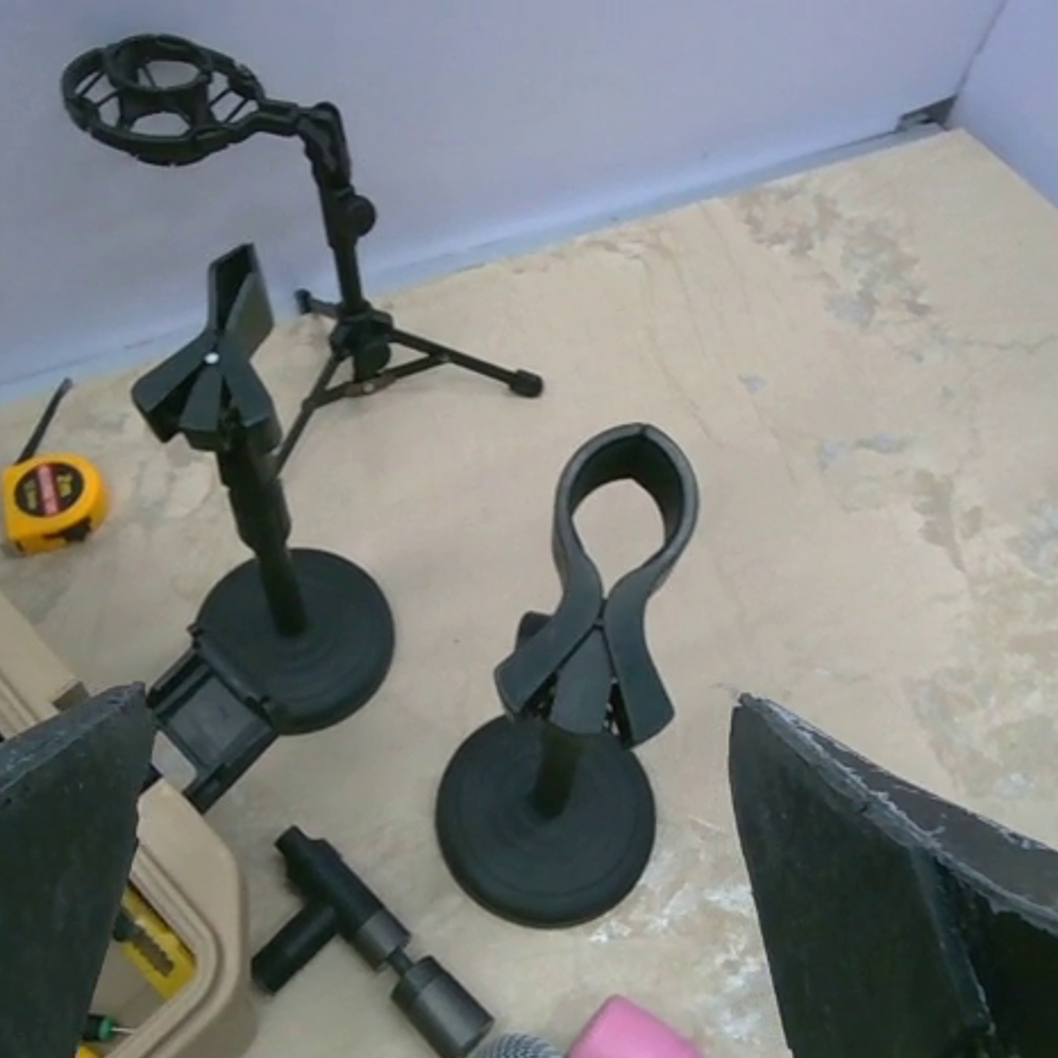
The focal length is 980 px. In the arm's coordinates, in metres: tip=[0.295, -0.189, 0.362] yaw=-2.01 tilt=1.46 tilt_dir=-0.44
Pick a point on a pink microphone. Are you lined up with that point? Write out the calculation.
Pink microphone: pixel (630, 1043)
Spot straight below the gripper: (458, 1050)
Offset right in the picture ≈ 0.070 m
Offset up in the picture ≈ 0.001 m
Picture right, in the arm's axes = (cos(yaw), sin(yaw)) = (cos(-2.01), sin(-2.01)) = (-0.425, -0.905)
Picture up, in the arm's axes = (-sin(yaw), cos(yaw)) = (0.905, -0.425)
Move = offset right × picture right + offset up × picture up = 0.070 × (-0.425, -0.905) + 0.001 × (0.905, -0.425) = (-0.029, -0.064) m
Target = tip + move = (0.295, -0.189) + (-0.029, -0.064) = (0.266, -0.253) m
Distance to move = √((-0.029)² + (-0.064)²) = 0.070 m
Lined up (within 0.02 m)? 0.070 ≥ 0.02, so no
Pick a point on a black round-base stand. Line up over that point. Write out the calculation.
Black round-base stand: pixel (548, 823)
Spot straight below the gripper: (458, 1050)
Offset right in the picture ≈ 0.041 m
Offset up in the picture ≈ 0.102 m
Picture right, in the arm's axes = (cos(yaw), sin(yaw)) = (cos(-2.01), sin(-2.01)) = (-0.425, -0.905)
Picture up, in the arm's axes = (-sin(yaw), cos(yaw)) = (0.905, -0.425)
Move = offset right × picture right + offset up × picture up = 0.041 × (-0.425, -0.905) + 0.102 × (0.905, -0.425) = (0.075, -0.080) m
Target = tip + move = (0.295, -0.189) + (0.075, -0.080) = (0.370, -0.269) m
Distance to move = √(0.075² + (-0.080)²) = 0.110 m
Lined up to begin with (within 0.02 m)? 0.110 ≥ 0.02, so no
